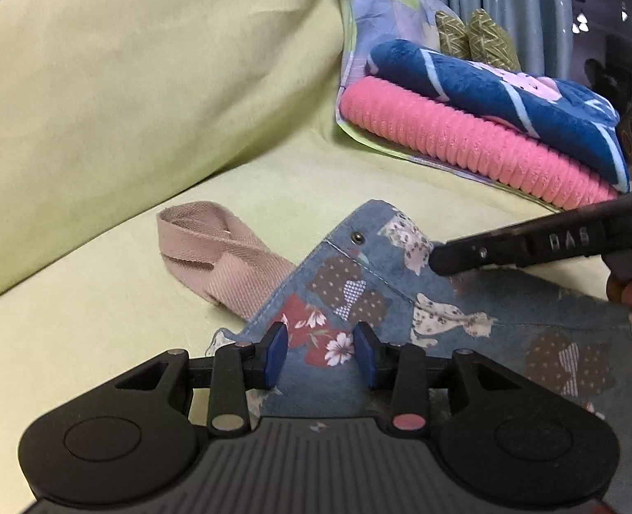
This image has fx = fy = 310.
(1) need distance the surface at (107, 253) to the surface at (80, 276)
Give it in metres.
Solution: 0.040 m
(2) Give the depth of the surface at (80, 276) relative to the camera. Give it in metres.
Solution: 0.241 m
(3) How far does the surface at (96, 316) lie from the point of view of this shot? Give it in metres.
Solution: 0.196 m
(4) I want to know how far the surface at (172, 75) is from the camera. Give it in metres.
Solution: 0.297 m
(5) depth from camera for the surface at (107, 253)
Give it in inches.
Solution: 10.6 in
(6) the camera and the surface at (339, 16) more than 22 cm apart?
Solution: Yes
